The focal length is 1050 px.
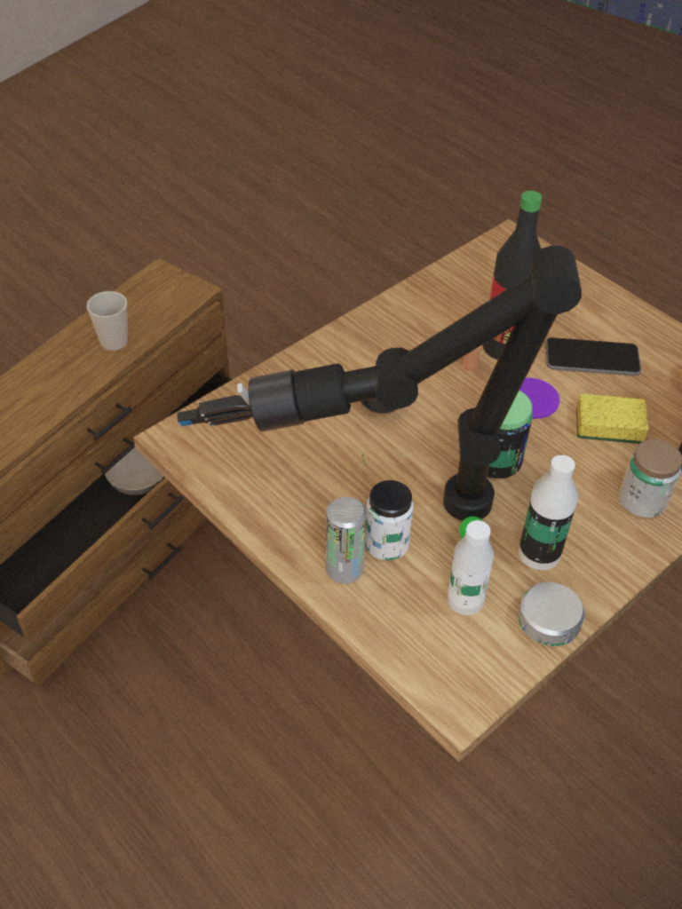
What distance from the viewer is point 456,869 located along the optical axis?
83.28 inches

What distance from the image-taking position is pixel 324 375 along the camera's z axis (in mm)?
1380

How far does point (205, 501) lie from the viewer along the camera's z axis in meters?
1.554

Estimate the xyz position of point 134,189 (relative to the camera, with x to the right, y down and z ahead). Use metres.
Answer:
(-0.720, -0.924, 3.664)

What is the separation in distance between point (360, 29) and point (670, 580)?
9.592ft

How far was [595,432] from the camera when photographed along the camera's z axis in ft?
5.374

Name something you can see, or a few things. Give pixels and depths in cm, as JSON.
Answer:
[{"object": "bottle", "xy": [471, 570], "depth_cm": 135.3}, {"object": "jar", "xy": [388, 520], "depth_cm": 141.7}]

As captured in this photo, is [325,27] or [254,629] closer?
[254,629]

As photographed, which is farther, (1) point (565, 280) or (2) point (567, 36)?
(2) point (567, 36)

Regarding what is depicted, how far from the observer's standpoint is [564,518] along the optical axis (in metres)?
1.399

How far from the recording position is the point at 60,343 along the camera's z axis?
2.307 m

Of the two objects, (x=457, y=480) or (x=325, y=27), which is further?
(x=325, y=27)

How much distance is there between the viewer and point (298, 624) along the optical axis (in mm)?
2493

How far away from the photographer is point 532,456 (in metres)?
1.625

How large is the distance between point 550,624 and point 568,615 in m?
0.030

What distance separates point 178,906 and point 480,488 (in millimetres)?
1129

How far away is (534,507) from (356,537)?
24.2 centimetres

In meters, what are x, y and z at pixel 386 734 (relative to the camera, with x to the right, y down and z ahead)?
(0.100, 0.615, 2.309)
